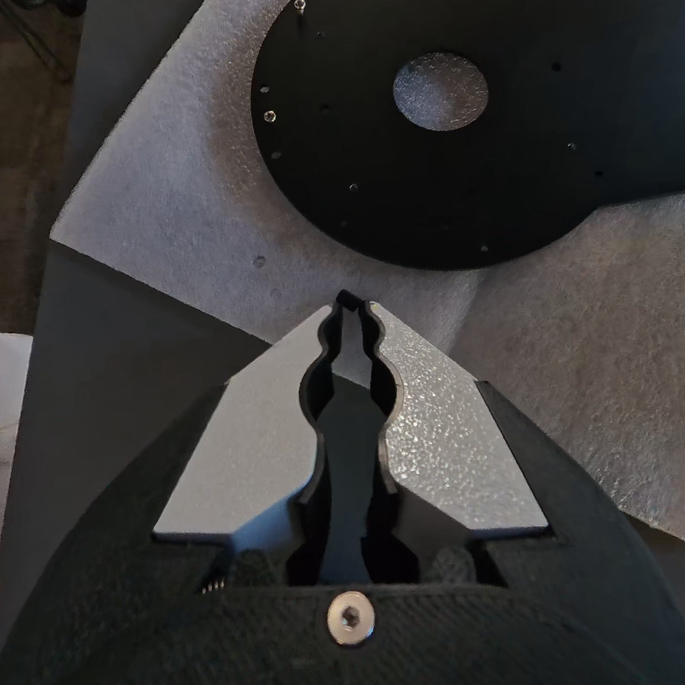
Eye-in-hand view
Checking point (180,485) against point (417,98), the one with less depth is point (180,485).
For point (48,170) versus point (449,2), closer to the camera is point (449,2).
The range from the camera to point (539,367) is 14.5 cm.
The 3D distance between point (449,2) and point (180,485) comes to 21.7 cm.
